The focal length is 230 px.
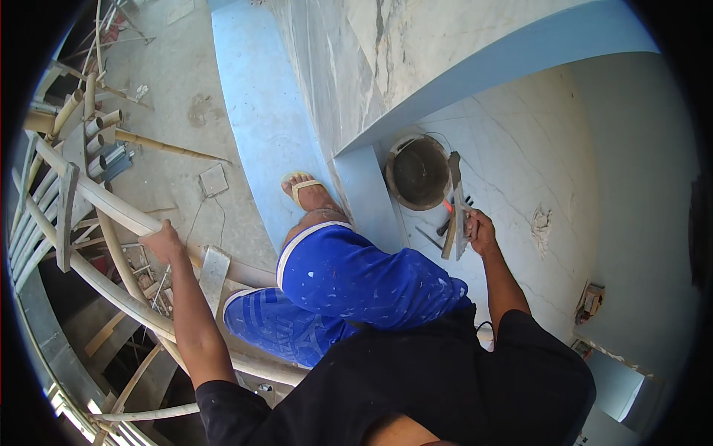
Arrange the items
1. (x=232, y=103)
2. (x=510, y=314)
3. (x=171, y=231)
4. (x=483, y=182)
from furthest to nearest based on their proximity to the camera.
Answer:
(x=483, y=182) > (x=232, y=103) > (x=171, y=231) > (x=510, y=314)

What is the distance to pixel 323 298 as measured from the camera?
0.977ft

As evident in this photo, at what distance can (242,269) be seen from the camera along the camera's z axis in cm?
50.8

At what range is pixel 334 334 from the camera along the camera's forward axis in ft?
1.61

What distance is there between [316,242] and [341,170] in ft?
1.18

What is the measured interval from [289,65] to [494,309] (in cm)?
98.3

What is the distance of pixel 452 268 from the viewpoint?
3.400ft

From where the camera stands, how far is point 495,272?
476mm

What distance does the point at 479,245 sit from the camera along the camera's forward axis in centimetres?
55.1

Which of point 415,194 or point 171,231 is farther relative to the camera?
point 415,194

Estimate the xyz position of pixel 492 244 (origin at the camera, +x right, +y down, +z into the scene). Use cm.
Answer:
(34.8, 3.2, 51.6)

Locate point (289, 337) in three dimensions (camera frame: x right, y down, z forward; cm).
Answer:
(-14.5, 22.7, 44.4)

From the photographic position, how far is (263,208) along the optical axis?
0.73 meters

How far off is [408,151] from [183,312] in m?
0.82

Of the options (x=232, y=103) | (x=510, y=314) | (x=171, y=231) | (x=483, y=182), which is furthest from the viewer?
(x=483, y=182)

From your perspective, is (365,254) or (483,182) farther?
(483,182)

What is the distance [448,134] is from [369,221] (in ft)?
1.92

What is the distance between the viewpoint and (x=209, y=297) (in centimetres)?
44.2

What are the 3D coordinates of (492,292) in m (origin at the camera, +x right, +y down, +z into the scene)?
(0.322, 0.141, 0.461)

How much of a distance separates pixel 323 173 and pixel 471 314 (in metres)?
0.62

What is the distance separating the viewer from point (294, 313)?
468 mm

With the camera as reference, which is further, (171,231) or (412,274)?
(171,231)

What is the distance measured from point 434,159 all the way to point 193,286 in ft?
2.66
